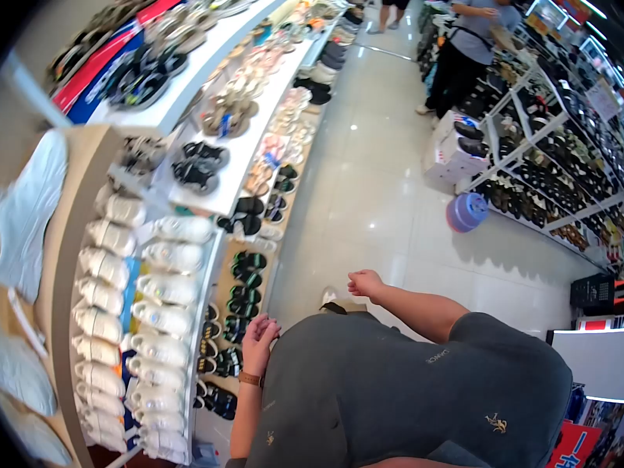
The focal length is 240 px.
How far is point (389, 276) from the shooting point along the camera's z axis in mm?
1655

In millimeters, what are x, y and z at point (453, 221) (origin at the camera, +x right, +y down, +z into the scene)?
(1050, -100, 1564)

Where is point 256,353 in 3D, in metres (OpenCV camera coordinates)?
(-0.121, 0.252, 0.456)

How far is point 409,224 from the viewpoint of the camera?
66.90 inches

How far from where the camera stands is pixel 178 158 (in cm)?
66.7

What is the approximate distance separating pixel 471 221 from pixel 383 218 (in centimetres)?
68.4

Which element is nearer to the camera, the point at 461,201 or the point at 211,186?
the point at 211,186

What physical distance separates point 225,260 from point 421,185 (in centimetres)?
150.7

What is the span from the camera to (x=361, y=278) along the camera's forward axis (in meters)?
0.651

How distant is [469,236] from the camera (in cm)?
152.7

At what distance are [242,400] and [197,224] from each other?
1.548 ft

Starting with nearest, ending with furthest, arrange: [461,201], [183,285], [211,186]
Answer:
[183,285]
[211,186]
[461,201]

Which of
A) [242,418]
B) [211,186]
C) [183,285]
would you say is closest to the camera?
[242,418]

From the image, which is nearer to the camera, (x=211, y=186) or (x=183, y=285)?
(x=183, y=285)

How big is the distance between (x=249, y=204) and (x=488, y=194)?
1839 mm

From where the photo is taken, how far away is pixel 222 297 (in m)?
1.137

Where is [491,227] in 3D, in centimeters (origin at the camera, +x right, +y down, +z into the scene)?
(144.5, -5.7, 154.4)

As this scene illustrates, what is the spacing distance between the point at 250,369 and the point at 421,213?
1.643 meters

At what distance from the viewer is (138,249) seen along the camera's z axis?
53.7 centimetres

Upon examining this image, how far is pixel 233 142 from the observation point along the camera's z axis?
0.746 metres

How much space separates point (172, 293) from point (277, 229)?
2.873 ft

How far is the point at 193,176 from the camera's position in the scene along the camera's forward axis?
2.226 feet

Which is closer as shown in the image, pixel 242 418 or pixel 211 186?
pixel 242 418
